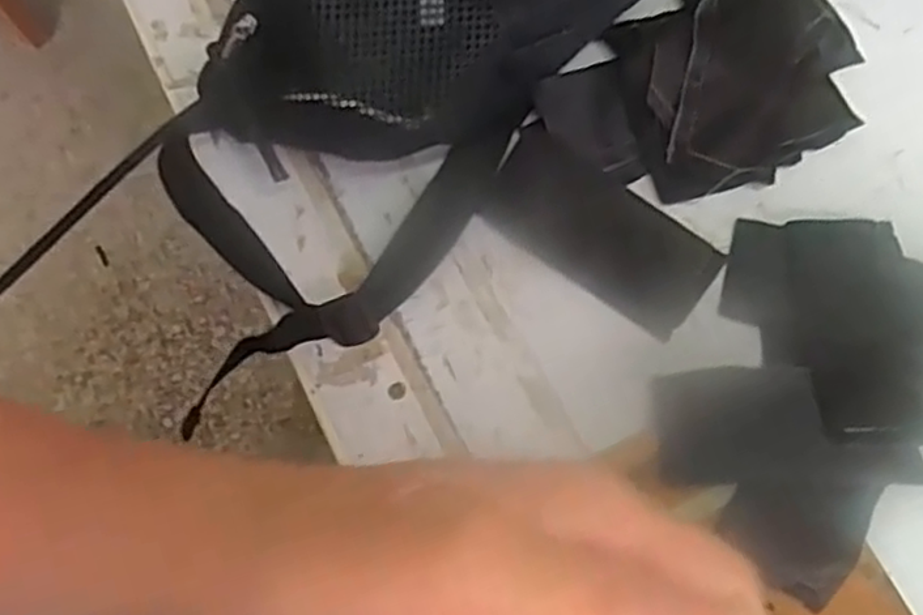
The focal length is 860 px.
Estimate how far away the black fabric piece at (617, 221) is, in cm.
41.0
